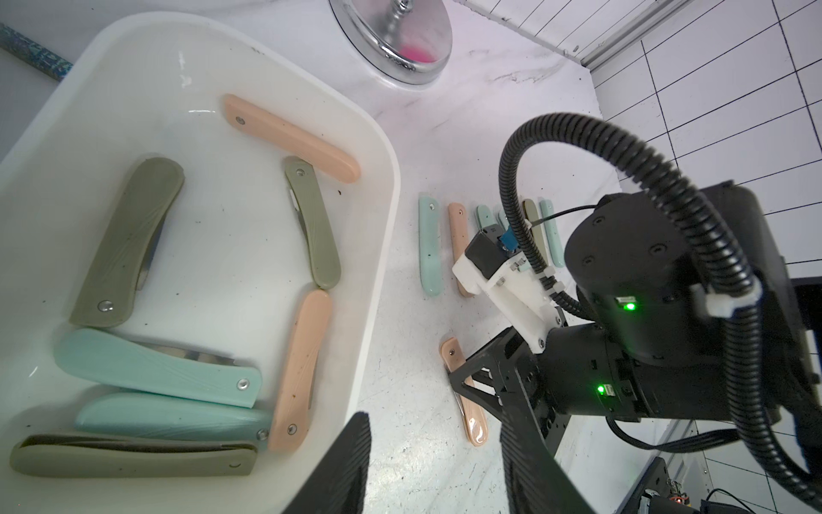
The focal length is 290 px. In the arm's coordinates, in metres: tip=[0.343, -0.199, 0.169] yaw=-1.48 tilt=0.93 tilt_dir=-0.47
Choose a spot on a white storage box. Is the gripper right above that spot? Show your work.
White storage box: pixel (135, 104)
Where the gripper would land: (314, 381)
Offset right in the image ≈ -0.116 m
Offset up in the image ≈ 0.144 m
Image right, in the arm's axes = (cos(yaw), sin(yaw)) = (cos(-1.48), sin(-1.48)) = (0.091, -0.996)
Image up, in the arm's axes = (-sin(yaw), cos(yaw)) = (0.996, 0.091)
Move = offset right · image right + offset up · image up = -0.116 · (0.091, -0.996) + 0.144 · (0.996, 0.091) = (0.133, 0.129) m
Target = tip + move = (0.343, -0.199) + (0.133, 0.129) = (0.476, -0.070) m
Distance to move = √(0.133² + 0.129²) = 0.185 m
Lined up (within 0.02 m)? 0.185 ≥ 0.02, so no
